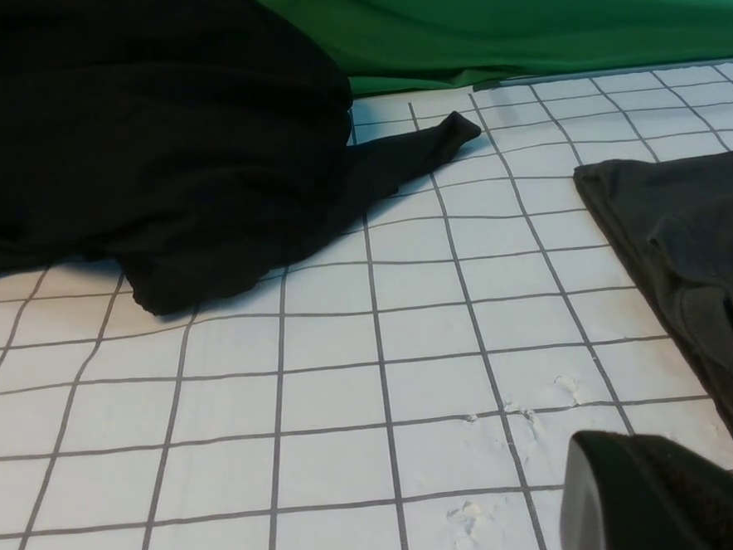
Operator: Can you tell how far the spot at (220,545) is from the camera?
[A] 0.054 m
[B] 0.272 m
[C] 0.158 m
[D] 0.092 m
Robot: B
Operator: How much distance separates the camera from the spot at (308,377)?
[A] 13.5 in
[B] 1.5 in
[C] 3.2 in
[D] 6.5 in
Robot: A
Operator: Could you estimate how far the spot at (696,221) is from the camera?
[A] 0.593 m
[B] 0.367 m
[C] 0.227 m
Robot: B
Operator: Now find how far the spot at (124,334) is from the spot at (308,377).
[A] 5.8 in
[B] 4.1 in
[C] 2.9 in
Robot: B
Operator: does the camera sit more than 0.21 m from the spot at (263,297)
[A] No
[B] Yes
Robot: B
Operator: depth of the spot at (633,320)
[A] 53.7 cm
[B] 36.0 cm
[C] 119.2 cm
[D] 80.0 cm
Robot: B
